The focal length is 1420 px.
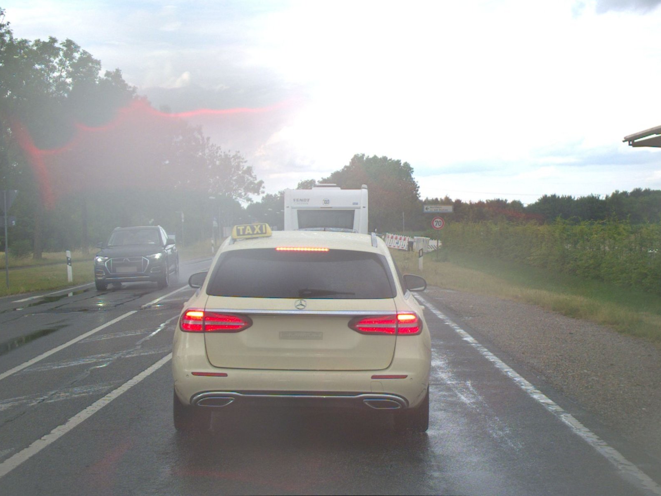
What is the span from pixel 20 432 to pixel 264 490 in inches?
105

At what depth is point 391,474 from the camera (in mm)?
8988

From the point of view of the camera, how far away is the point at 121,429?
10651 millimetres

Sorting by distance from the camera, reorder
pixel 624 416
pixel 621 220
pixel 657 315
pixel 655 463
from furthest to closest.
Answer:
1. pixel 621 220
2. pixel 657 315
3. pixel 624 416
4. pixel 655 463

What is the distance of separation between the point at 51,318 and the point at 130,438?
48.1ft

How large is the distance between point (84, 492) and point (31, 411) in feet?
11.8

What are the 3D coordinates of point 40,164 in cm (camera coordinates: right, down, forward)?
(-1410, -402, 6894)

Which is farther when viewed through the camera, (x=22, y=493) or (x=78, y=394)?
(x=78, y=394)

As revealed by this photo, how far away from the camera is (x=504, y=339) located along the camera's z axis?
19800 millimetres

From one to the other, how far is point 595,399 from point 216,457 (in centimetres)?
520

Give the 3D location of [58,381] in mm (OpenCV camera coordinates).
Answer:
(-2700, 1311, 14044)

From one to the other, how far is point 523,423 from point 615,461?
183 centimetres

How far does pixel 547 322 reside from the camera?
24.1 meters

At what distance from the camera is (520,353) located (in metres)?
17.9

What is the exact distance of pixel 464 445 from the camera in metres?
9.80

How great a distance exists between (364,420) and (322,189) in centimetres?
2923

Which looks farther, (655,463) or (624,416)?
(624,416)

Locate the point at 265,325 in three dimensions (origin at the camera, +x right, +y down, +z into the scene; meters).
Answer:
(-0.42, 0.50, 9.20)

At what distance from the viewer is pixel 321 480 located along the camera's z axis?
885cm

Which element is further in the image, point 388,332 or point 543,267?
point 543,267

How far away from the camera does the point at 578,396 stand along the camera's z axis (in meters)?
13.4

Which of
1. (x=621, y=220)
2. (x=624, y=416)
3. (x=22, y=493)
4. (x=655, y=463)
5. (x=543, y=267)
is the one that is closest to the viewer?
(x=22, y=493)

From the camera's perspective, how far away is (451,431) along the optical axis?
9034mm
